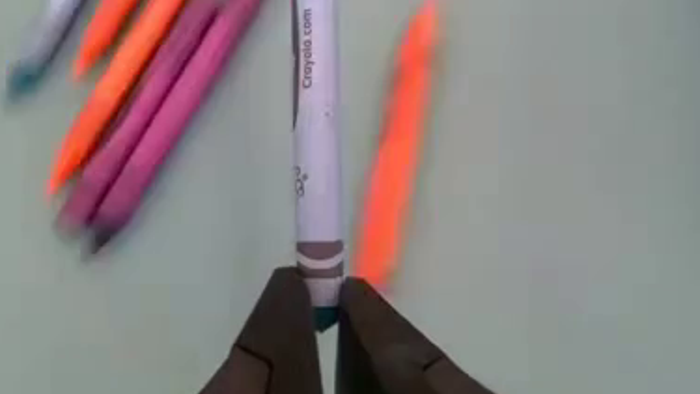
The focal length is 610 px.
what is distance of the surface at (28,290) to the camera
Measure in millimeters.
Approximately 156 millimeters
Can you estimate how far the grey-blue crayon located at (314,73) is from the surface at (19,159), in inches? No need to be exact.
Approximately 4 inches
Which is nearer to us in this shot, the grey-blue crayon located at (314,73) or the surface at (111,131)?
The grey-blue crayon located at (314,73)
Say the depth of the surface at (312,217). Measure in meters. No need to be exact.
Approximately 0.10 meters
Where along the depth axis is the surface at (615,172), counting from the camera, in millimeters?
Approximately 174 millimeters
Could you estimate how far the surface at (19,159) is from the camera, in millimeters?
Approximately 163 millimeters
